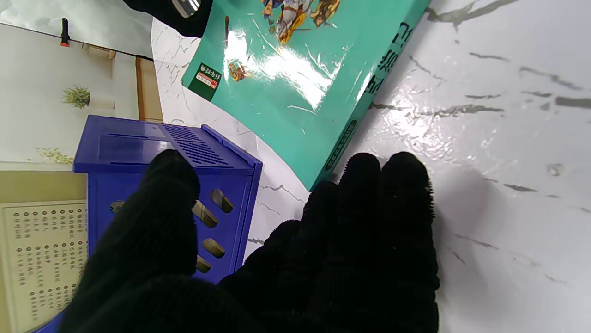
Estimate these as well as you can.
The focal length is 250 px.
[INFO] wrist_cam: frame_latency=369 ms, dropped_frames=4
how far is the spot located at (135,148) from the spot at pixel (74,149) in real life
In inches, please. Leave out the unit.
24.5
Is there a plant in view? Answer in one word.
Yes
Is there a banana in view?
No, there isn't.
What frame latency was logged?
The logged frame latency was 369 ms.
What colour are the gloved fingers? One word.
Black
